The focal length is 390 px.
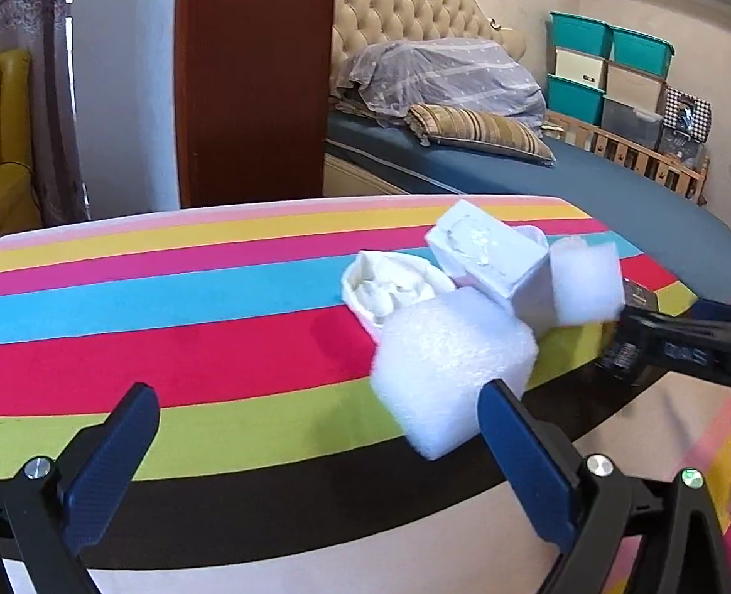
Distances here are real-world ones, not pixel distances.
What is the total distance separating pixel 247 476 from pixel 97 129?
1334 millimetres

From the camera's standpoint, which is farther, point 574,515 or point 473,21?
point 473,21

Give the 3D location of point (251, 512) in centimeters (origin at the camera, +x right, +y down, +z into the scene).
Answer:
(-4.6, 9.4, 14.4)

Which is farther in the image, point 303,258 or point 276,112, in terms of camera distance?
point 276,112

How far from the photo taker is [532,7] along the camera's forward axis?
2458 mm

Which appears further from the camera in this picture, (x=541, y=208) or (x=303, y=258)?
(x=541, y=208)

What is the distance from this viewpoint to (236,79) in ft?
1.72

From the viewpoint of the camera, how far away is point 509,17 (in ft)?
7.71

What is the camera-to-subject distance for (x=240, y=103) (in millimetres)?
552

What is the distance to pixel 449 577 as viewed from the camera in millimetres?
129

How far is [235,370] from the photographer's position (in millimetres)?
211

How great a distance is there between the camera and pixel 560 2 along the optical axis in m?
2.65

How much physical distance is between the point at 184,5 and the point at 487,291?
582mm

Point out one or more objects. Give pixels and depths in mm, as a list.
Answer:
- white cardboard box [487,257]: 194 mm
- large white foam block [453,367]: 167 mm
- small cup [393,292]: 236 mm

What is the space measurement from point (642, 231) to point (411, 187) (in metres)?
0.81

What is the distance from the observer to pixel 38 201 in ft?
3.54

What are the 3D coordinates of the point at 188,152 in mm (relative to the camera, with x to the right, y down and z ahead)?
(-280, -231, 544)

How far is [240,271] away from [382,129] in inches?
53.02
